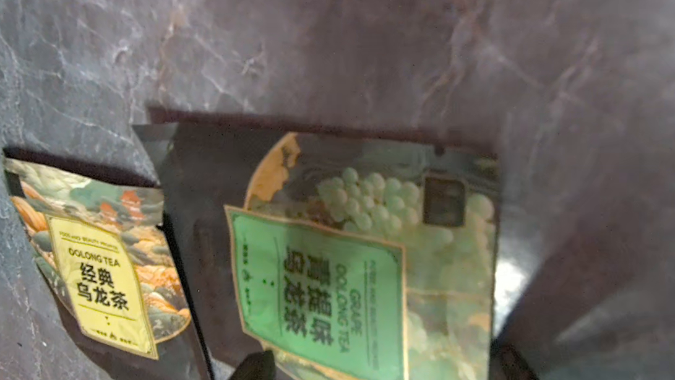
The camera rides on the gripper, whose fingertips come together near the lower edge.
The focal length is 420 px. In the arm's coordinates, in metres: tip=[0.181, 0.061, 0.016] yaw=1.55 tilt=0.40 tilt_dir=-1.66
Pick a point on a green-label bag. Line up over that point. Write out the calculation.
Green-label bag: pixel (333, 279)
Where the gripper would land: (385, 358)
Error right in the picture ≈ -0.014 m
Error up in the picture ≈ 0.016 m
Picture right, in the arm's axes = (cos(yaw), sin(yaw)) = (cos(1.55), sin(1.55)) = (0.021, 1.000)
Picture up, in the arm's axes = (-sin(yaw), cos(yaw)) = (-1.000, 0.021)
Move = error right * picture right + error up * picture up = -0.014 * (0.021, 1.000) + 0.016 * (-1.000, 0.021) = (-0.016, -0.014) m
Goal = tip + move = (0.181, 0.061) + (-0.016, -0.014) = (0.165, 0.047) m
Length of the move = sqrt((-0.016)^2 + (-0.014)^2) = 0.021 m
Lined up before the move (within 0.02 m)? 0.021 >= 0.02, so no
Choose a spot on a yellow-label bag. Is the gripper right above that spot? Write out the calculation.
Yellow-label bag: pixel (101, 273)
Where the gripper would land: (385, 358)
Error right in the picture ≈ -0.105 m
Error up in the picture ≈ -0.013 m (measured parallel to the ground, though from here the point appears above the landing spot)
Picture right, in the arm's axes = (cos(yaw), sin(yaw)) = (cos(1.55), sin(1.55)) = (0.021, 1.000)
Picture up, in the arm's axes = (-sin(yaw), cos(yaw)) = (-1.000, 0.021)
Move = error right * picture right + error up * picture up = -0.105 * (0.021, 1.000) + (-0.013) * (-1.000, 0.021) = (0.011, -0.105) m
Goal = tip + move = (0.181, 0.061) + (0.011, -0.105) = (0.192, -0.044) m
Length of the move = sqrt(0.011^2 + (-0.105)^2) = 0.106 m
Lined up (within 0.02 m)? 0.106 >= 0.02, so no
